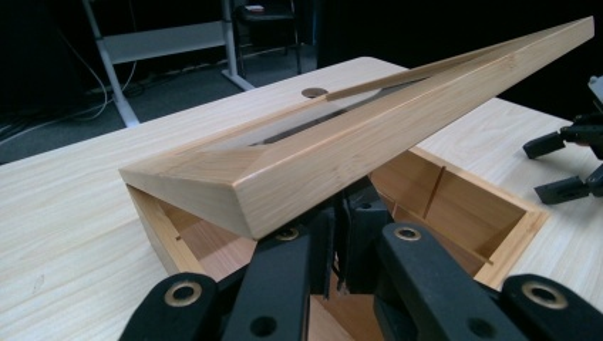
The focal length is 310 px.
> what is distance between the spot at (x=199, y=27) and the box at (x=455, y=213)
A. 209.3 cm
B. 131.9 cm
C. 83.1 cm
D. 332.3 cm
A. 209.3 cm
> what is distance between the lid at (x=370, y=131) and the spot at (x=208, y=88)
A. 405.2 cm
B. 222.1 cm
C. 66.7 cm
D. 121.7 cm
B. 222.1 cm
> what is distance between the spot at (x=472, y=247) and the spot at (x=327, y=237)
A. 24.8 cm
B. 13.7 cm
A. 24.8 cm
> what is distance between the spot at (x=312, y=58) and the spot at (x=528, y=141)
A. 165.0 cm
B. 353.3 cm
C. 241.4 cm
C. 241.4 cm
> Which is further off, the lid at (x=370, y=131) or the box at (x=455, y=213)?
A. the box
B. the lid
A. the box
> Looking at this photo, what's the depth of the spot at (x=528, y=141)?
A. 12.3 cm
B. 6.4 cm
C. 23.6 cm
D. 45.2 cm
D. 45.2 cm
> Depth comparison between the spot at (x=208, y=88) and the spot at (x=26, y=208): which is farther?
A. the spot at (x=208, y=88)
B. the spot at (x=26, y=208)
A. the spot at (x=208, y=88)
